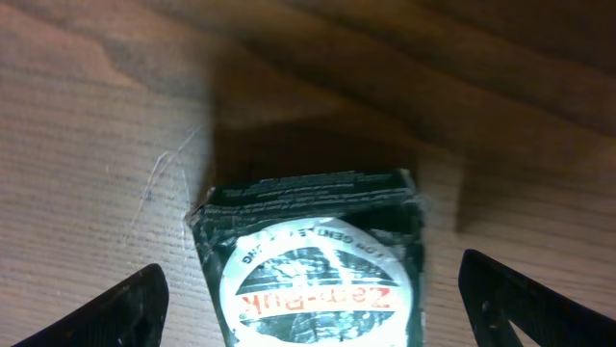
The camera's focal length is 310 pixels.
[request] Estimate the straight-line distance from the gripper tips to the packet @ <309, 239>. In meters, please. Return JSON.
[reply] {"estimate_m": 0.020}
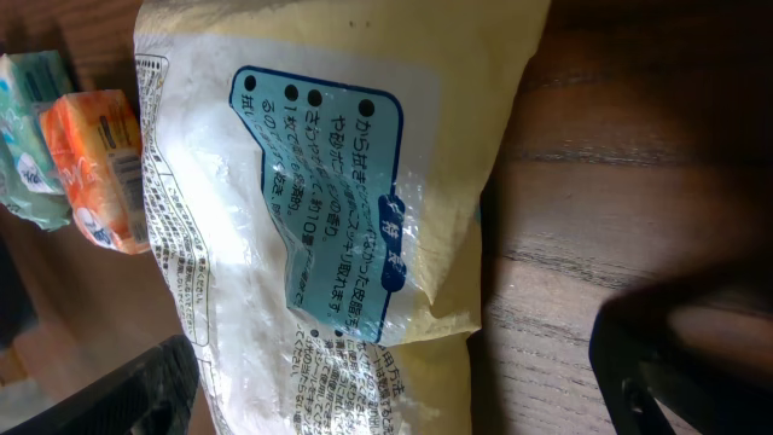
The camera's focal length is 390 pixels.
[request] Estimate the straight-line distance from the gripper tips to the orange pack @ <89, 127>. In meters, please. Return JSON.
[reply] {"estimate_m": 0.162}
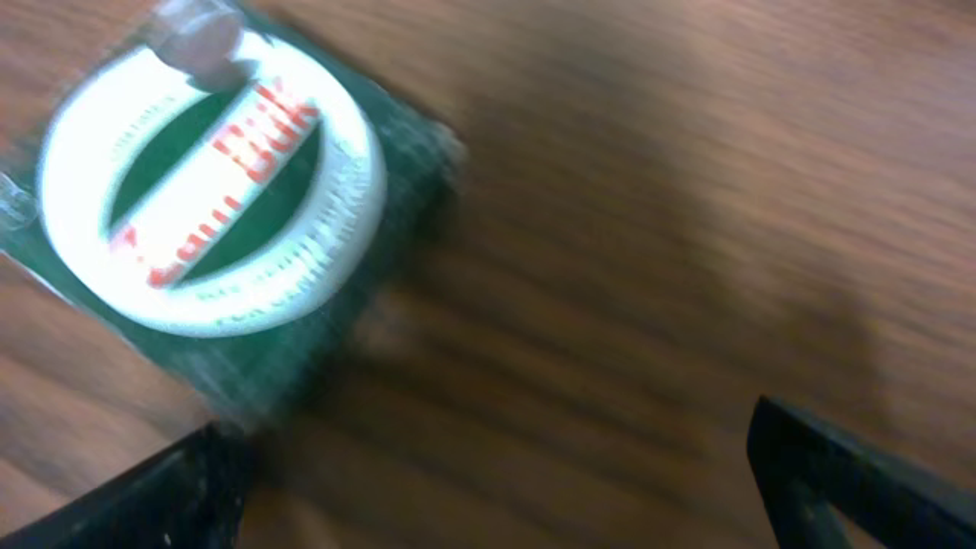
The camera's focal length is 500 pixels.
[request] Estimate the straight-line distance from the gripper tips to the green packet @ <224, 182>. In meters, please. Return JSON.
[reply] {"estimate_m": 0.068}
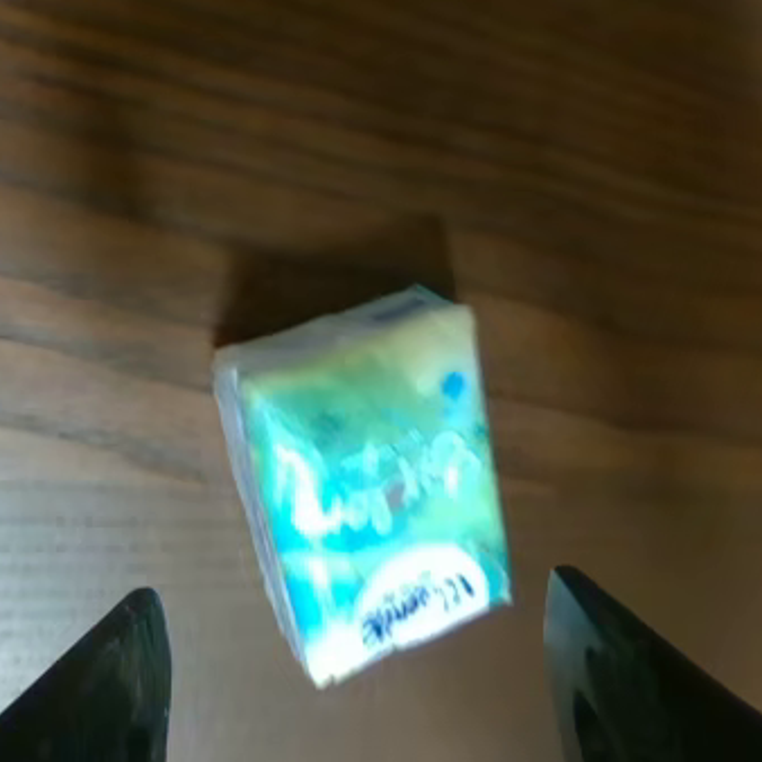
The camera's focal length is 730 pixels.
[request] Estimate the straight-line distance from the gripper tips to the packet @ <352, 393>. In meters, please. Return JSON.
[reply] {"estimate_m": 0.057}
